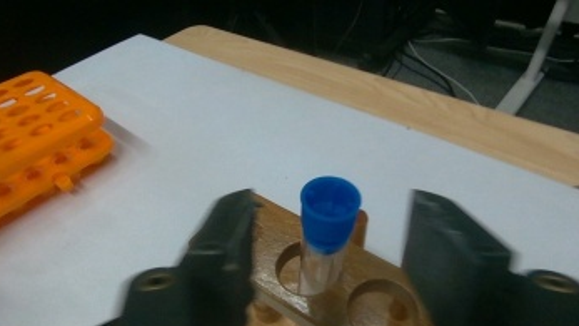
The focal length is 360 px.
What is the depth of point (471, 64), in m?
1.59
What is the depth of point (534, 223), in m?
0.24
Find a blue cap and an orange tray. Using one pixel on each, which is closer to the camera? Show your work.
Blue cap: pixel (331, 198), depth ≈ 9.7 cm
Orange tray: pixel (24, 136), depth ≈ 26.5 cm
Comparison: 9.7 < 26.5
Closer: blue cap
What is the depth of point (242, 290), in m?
0.08
